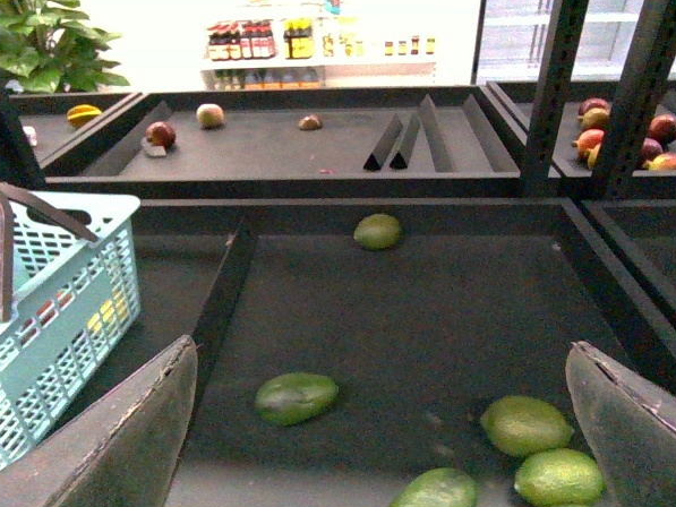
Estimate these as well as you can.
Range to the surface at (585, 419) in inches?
About 4 inches from the camera.
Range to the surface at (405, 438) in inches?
About 20 inches from the camera.
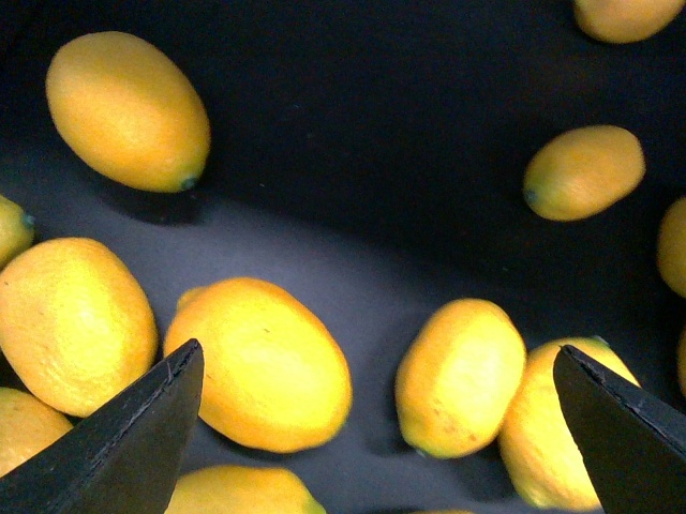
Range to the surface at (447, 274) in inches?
About 10 inches from the camera.
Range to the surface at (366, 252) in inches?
About 10 inches from the camera.
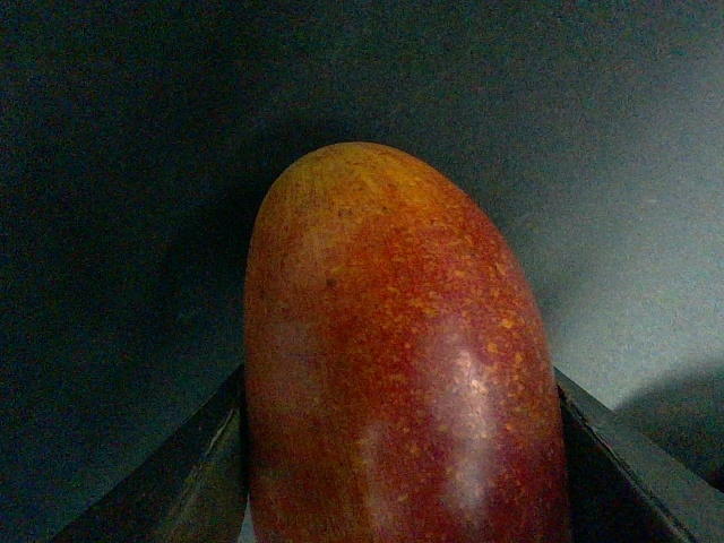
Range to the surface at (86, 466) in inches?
About 6 inches from the camera.
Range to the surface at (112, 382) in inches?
About 6 inches from the camera.
